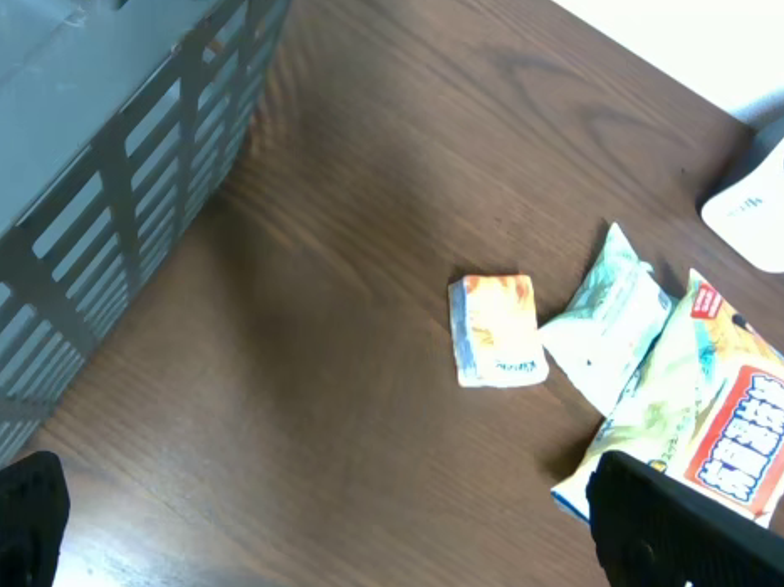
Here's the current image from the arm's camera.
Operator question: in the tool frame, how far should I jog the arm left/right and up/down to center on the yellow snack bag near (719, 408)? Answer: right by 0.261 m, down by 0.153 m
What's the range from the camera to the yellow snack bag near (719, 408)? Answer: approx. 0.355 m
